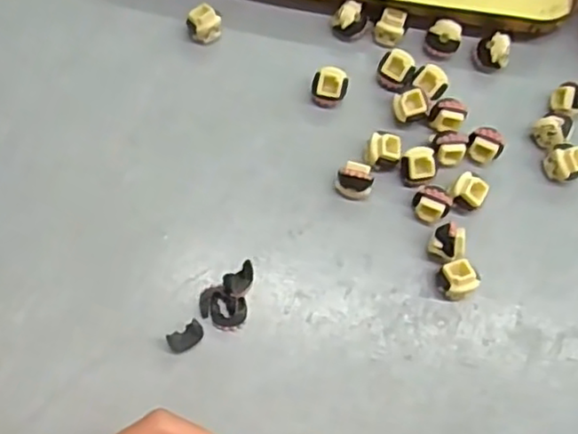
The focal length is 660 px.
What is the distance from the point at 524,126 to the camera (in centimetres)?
31.9

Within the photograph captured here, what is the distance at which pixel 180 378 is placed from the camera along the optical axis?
10.88 inches

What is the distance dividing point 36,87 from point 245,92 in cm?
10.1

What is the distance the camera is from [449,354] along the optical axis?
11.33 inches

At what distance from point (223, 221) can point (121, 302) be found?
2.27 inches

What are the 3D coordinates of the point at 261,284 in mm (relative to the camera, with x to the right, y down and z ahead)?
(-12, 30, 291)

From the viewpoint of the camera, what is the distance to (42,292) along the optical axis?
28.4cm

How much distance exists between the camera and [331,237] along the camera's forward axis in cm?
29.9

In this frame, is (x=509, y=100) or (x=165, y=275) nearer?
(x=165, y=275)

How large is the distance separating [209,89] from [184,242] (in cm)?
7.6

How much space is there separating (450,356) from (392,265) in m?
0.045

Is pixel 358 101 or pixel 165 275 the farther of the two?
pixel 358 101

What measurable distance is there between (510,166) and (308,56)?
0.109 metres

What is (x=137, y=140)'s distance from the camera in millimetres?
307

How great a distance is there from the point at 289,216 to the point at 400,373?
0.273ft

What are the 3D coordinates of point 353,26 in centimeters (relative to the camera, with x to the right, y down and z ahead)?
(3.1, -9.2, 32.1)

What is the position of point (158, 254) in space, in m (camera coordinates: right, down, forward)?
(-0.058, 0.017, 0.292)

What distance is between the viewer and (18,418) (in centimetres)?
26.6

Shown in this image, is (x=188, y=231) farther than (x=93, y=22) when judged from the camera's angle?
No

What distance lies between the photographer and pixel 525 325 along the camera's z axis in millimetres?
293

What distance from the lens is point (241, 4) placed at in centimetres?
33.0
